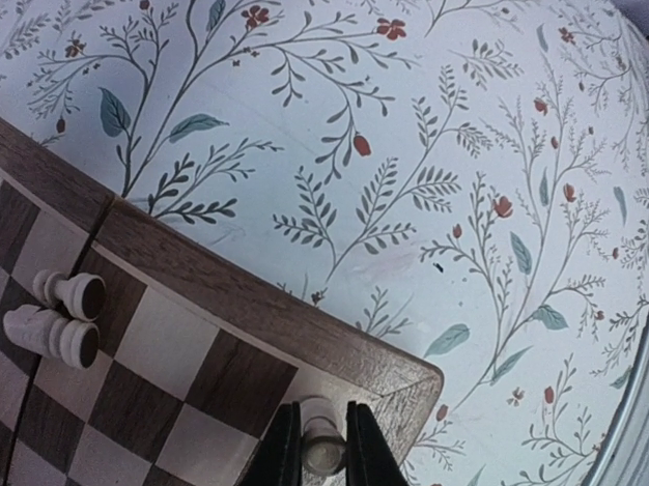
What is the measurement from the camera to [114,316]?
4.28 inches

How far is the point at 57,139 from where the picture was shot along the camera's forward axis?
0.448ft

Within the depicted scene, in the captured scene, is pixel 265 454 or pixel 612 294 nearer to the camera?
pixel 265 454

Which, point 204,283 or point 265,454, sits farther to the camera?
point 204,283

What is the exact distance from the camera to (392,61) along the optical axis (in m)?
0.17

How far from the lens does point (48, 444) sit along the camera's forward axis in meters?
0.10

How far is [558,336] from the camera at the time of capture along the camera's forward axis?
0.532ft

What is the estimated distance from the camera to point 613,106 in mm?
198

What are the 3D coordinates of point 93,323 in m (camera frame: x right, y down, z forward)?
(-0.083, 0.029, 0.107)

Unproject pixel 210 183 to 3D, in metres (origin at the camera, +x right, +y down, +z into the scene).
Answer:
(-0.049, -0.025, 0.146)

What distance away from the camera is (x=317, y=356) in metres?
0.12

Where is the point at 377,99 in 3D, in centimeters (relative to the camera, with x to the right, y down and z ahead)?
(2.6, -7.0, 16.3)

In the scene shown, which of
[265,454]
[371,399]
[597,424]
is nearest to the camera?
[265,454]

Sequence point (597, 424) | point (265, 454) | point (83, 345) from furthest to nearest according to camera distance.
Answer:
point (597, 424)
point (83, 345)
point (265, 454)

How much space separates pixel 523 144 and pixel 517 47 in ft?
0.26

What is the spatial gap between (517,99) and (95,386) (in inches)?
10.02

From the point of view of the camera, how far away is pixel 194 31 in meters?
0.15

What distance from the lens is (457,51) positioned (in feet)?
0.58

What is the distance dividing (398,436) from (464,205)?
10.9 cm

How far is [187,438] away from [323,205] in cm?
10.9

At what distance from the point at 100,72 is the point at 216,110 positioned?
73 mm

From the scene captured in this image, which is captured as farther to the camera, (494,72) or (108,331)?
(494,72)

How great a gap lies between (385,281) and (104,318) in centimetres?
11.4
